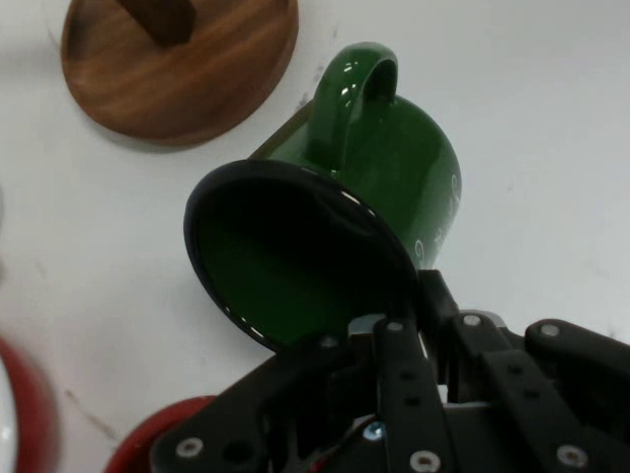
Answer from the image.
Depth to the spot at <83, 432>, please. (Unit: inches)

12.9in

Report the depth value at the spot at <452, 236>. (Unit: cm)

30.2cm

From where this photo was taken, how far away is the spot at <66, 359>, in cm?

34.1cm

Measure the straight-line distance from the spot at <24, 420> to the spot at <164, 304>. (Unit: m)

0.089m

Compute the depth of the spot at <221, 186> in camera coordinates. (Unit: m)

0.189m

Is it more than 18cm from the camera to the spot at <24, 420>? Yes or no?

Yes

